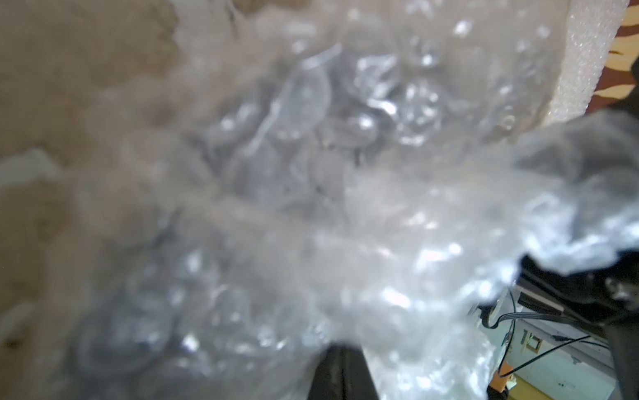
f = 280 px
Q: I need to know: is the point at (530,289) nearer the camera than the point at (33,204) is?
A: No
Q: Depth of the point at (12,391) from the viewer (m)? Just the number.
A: 0.055
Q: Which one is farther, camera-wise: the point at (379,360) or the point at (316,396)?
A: point at (379,360)
